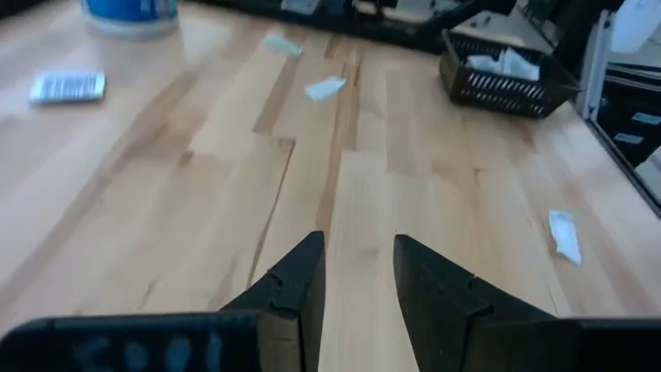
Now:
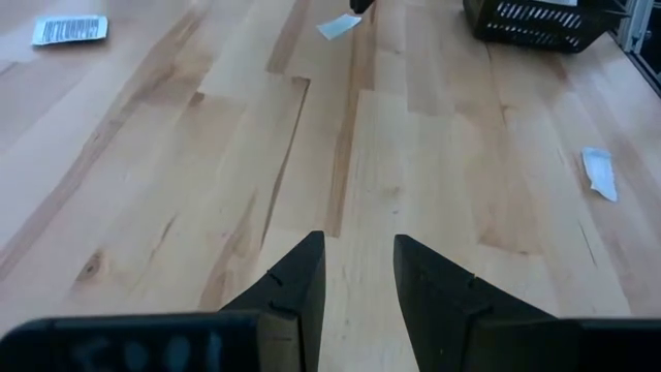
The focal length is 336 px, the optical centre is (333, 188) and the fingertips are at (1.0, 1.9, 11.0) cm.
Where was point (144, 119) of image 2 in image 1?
[133, 177]
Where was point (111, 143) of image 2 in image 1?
[99, 200]
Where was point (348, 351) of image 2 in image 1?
out of view
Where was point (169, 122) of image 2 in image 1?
[159, 181]
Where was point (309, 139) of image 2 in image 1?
[292, 200]
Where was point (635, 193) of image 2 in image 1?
[598, 257]
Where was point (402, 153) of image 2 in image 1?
[381, 215]
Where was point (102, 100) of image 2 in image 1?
[93, 157]
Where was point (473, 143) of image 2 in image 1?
[449, 203]
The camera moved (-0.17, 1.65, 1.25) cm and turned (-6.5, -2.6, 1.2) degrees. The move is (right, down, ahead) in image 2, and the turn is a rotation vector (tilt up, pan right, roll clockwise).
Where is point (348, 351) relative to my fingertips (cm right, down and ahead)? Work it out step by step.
Same point in image 1: out of view, so can't triangulate
Depth ≈ 16.3 cm
Right of the camera = (x − centre x) × depth / focal length = (348 − 333) × 16.3 / 336 = 0.7 cm
Down from the camera = (y − centre y) × depth / focal length = (351 − 188) × 16.3 / 336 = 7.9 cm
Offset = (right, down, depth) − fingertips = (0.7, 7.9, 16.3) − (1.0, 1.9, 11.0) = (-0.3, 6.0, 5.3) cm
Would the fingertips close on that exact spot? no
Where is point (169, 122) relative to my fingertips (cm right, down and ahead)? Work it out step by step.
Same point in image 1: (159, 181)
Lens distortion: small
Without the rotation = (159, 181) rotated by (6.5, 2.6, -1.2) degrees = (176, 147)
Disparity in y = 147 − 122 = 25 px
Pixels from centre = 147 − 188 = -41 px
Depth = (focal length × move down − pixels from centre × move ahead) / disparity = (336 × 1.65 − (-41) × 1.25) / 25 = (554.4 − (-51.25)) / 25 = 605.65 / 25 = 24.2 cm
Right of the camera = (x − centre x) × depth / focal length = (169 − 333) × 24.2 / 336 = -11.8 cm
Down from the camera = (y − centre y) × depth / focal length = (122 − 188) × 24.2 / 336 = -4.8 cm
Offset = (right, down, depth) − fingertips = (-11.8, -4.8, 24.2) − (1.0, 1.9, 11.0) = (-12.8, -6.7, 13.2) cm
Would the fingertips close on that exact spot? no
